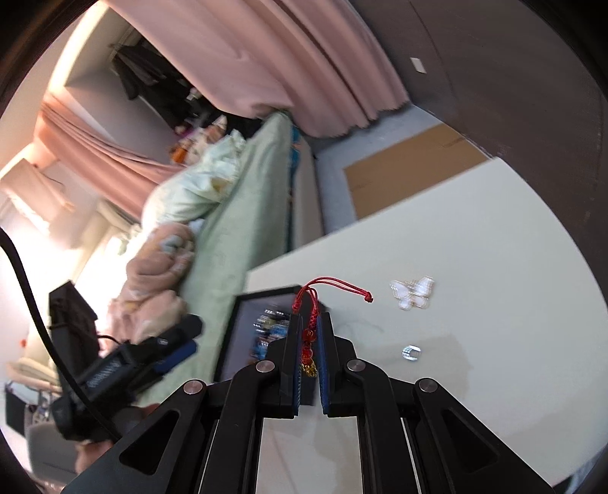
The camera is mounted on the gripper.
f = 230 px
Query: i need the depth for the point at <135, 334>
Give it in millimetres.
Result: 424 millimetres
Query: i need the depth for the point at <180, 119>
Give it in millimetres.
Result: 1623 millimetres
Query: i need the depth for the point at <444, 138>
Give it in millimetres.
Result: 899 millimetres
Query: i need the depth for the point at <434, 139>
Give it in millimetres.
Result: 943 millimetres
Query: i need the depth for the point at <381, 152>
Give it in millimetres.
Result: 1142 millimetres
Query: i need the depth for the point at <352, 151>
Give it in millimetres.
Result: 1323 millimetres
